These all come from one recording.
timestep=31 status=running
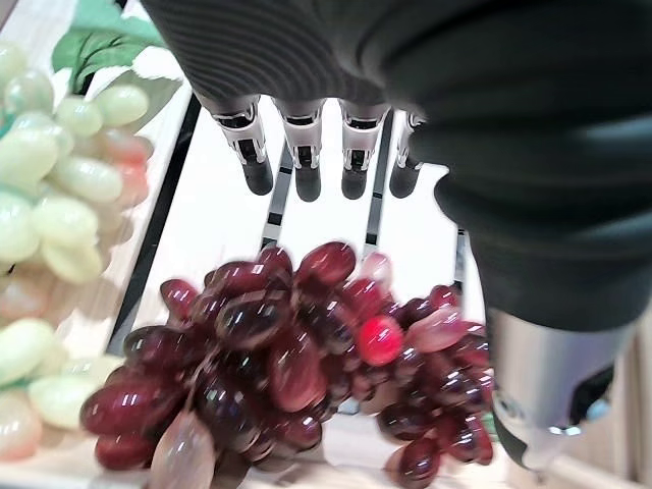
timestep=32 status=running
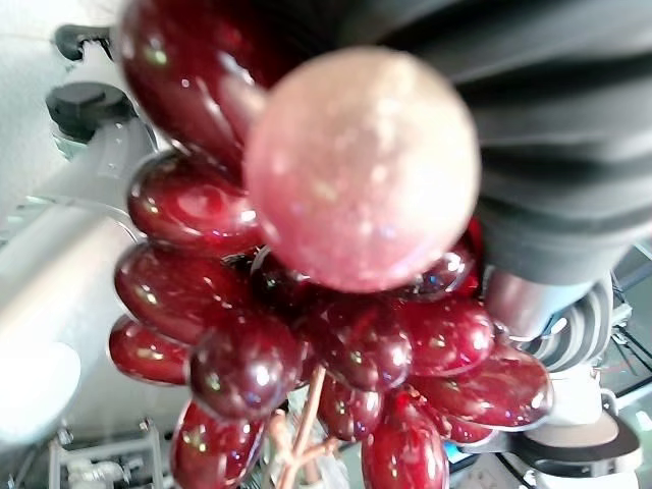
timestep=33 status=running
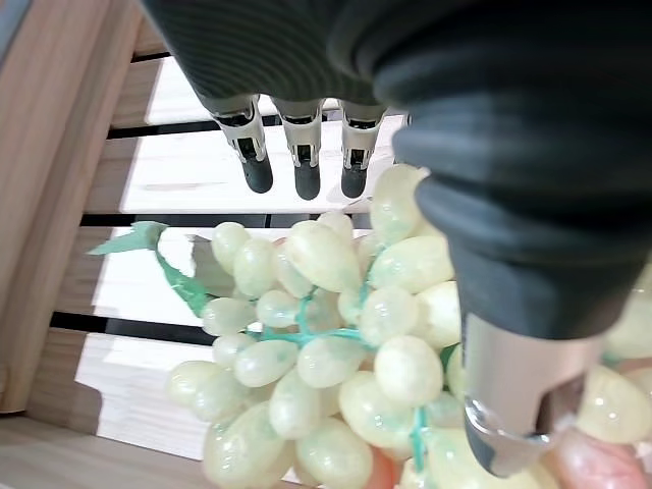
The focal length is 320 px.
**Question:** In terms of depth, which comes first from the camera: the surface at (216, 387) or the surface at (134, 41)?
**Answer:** surface at (216, 387)

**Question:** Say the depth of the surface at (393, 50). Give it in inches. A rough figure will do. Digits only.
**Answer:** 2

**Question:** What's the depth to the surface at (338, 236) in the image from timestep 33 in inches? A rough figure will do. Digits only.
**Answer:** 5

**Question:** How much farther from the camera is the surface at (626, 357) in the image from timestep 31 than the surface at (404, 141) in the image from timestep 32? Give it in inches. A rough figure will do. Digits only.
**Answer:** 5

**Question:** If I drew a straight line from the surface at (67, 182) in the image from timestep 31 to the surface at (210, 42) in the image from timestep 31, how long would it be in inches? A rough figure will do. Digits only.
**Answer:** 6

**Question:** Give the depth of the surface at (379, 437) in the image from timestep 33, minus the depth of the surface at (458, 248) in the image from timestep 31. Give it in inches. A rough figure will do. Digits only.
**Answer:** -7

